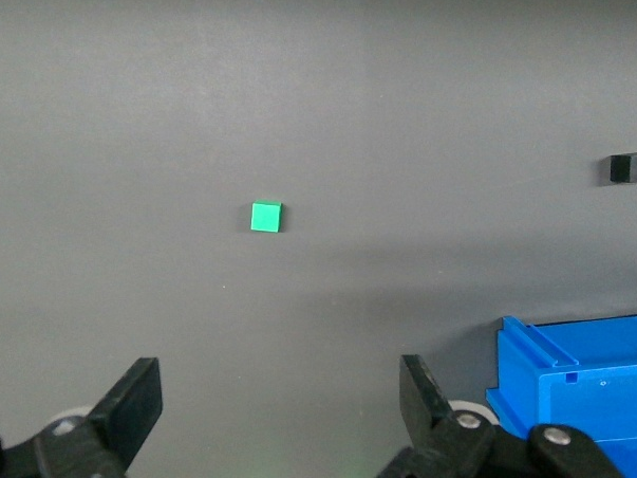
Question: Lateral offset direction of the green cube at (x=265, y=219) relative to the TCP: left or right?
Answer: Left, no doubt.

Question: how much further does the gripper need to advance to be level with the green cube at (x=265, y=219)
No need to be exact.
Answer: 37 cm more.

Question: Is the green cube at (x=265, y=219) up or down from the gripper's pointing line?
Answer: Shift up.

